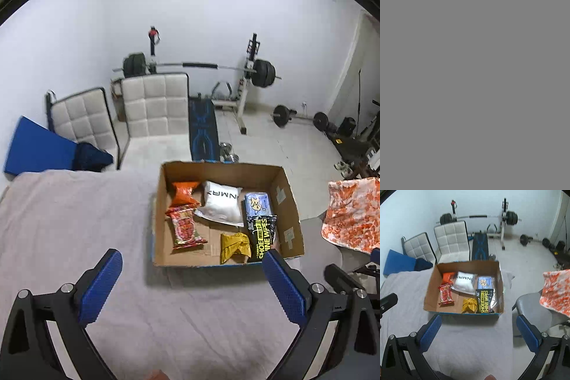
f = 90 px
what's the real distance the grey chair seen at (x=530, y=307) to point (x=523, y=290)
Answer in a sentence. A straight line from the grey chair seen at (x=530, y=307) to point (x=523, y=290) would be 60 cm long.
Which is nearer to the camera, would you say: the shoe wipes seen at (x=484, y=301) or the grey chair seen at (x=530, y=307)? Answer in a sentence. Looking at the shoe wipes seen at (x=484, y=301) and the grey chair seen at (x=530, y=307), the camera sits closer to the shoe wipes.
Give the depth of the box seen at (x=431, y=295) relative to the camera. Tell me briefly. The depth of the box seen at (x=431, y=295) is 40 cm.
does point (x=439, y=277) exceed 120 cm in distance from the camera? Nope
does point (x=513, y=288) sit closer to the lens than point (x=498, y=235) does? Yep
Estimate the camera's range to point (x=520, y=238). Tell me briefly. The z-distance from the camera to point (x=520, y=238) is 177 cm.
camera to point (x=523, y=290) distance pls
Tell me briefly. The depth at point (x=523, y=290) is 120 cm.
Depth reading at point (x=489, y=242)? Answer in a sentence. By my estimate, point (x=489, y=242) is 189 cm from the camera.
